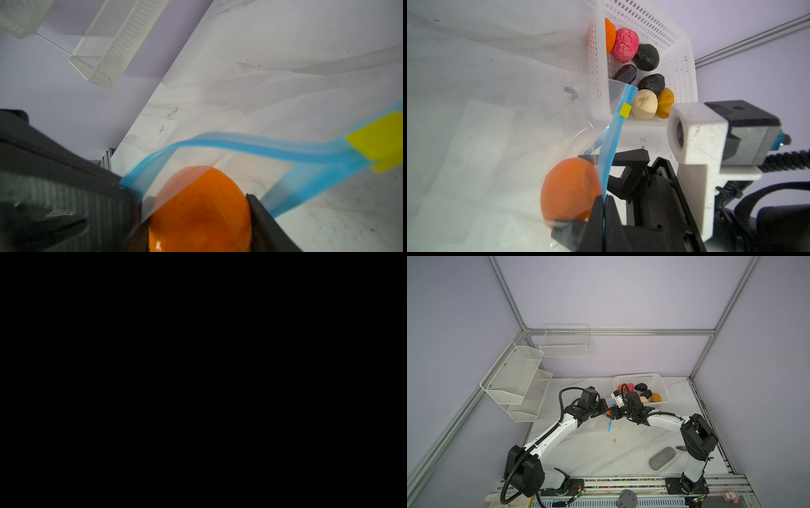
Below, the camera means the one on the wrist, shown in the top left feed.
- How big is the gap between the gripper tips and the orange fruit seen at [203, 209]?
- 0.022 m.
